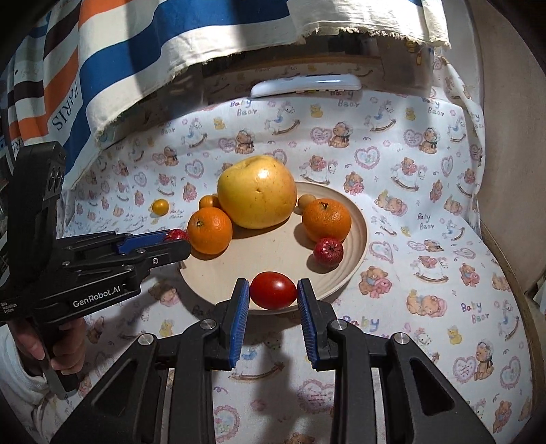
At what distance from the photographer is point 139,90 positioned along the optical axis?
0.199m

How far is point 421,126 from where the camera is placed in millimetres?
204

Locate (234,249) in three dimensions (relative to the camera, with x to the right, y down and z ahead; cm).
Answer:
(-4.2, 2.1, 22.5)

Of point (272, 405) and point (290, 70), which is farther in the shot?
point (290, 70)

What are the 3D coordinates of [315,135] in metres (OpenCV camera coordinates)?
(0.056, -0.125, 0.254)

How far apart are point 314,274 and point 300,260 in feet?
0.071

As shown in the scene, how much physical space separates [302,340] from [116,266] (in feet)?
0.465

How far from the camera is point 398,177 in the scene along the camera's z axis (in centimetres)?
24.4

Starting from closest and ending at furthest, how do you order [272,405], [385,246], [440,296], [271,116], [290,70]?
[272,405], [440,296], [385,246], [271,116], [290,70]

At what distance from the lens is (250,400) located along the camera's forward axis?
108 mm

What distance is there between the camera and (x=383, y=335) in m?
0.130

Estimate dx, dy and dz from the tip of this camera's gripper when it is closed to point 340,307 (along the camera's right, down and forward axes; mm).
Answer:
(54, 26, 28)

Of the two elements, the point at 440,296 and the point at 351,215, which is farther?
the point at 351,215

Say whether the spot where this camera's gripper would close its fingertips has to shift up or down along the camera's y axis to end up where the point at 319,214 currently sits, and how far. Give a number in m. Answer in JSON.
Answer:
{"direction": "up", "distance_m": 0.051}

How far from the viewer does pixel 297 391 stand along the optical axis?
11.0 centimetres

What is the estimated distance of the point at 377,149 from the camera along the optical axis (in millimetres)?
246

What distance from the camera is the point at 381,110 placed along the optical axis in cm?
21.2

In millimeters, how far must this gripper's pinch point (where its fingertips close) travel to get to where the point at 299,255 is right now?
79

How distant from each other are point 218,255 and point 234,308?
142 millimetres

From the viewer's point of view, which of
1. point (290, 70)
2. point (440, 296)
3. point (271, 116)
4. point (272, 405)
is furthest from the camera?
point (290, 70)

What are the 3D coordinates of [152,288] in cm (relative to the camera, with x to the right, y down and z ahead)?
(-13.5, 6.6, 20.1)

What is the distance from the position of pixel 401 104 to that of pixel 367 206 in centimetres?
15.2

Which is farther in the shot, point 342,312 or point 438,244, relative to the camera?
point 438,244

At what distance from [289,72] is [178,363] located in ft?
1.351

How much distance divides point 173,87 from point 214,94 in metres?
0.101

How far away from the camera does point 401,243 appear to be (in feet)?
0.743

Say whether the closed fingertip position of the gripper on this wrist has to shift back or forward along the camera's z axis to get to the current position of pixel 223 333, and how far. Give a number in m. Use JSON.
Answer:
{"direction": "back", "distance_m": 0.059}
